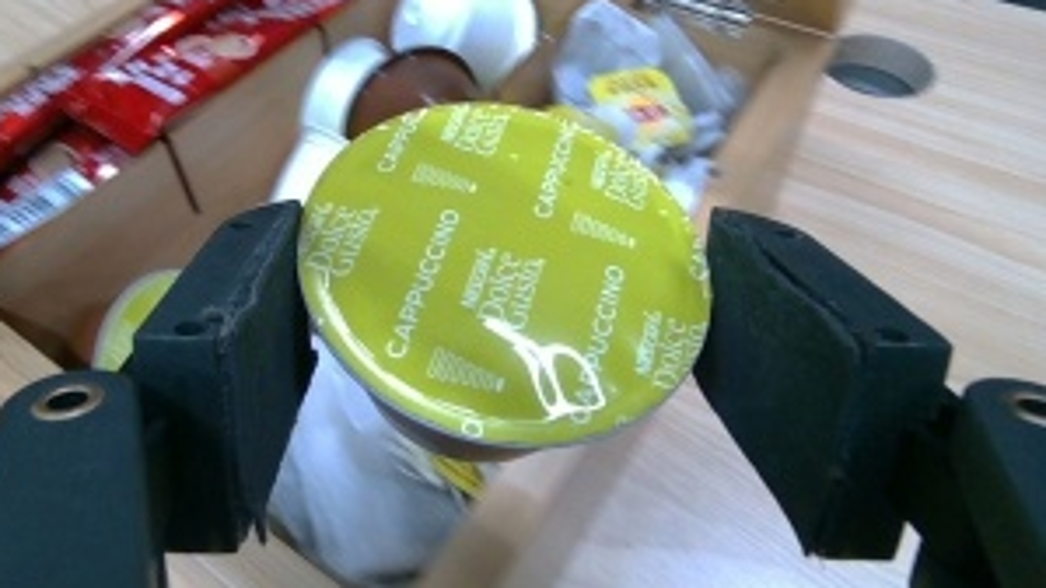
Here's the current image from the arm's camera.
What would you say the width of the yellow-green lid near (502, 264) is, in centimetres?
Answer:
4.5 cm, roughly.
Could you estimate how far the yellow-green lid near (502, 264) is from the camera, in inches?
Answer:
Looks like 3.3 in.
